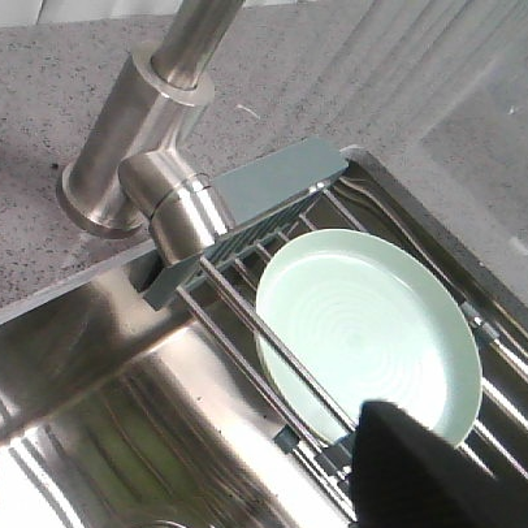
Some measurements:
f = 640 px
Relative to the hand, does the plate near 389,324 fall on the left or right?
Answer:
Right.
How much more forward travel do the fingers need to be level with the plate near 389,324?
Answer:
349 millimeters.
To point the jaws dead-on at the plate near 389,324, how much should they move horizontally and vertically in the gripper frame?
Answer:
Right: 169 millimeters, down: 138 millimeters.
